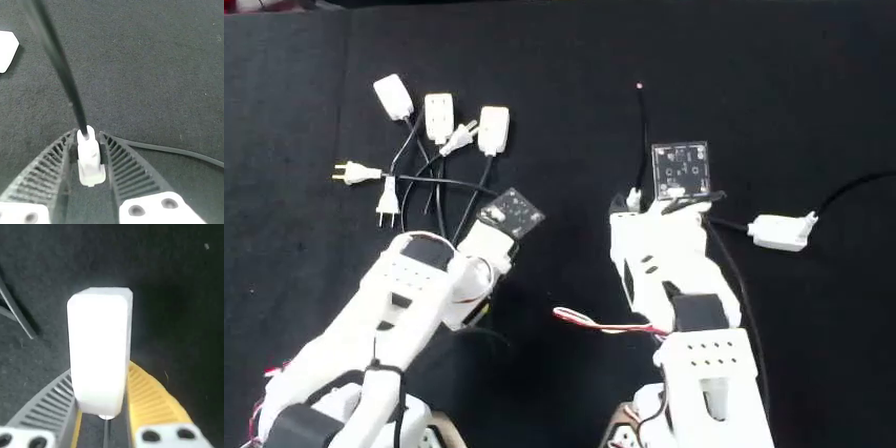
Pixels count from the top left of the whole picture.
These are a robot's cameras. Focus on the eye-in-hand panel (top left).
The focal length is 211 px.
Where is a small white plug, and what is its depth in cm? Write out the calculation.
Position in the image: (89, 164)
Edge pixels: (78, 157), (100, 154)
Size in pixels = √((100 − 78)² + (157 − 154)²) = 22 px
Real size ≈ 1.2 cm
Distance from the camera = focal length × real size ÷ size in pixels = 211 × 1.2 ÷ 22 = 11.5 cm
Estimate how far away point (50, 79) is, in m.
0.245
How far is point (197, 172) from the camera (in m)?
0.197
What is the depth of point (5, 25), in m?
0.284
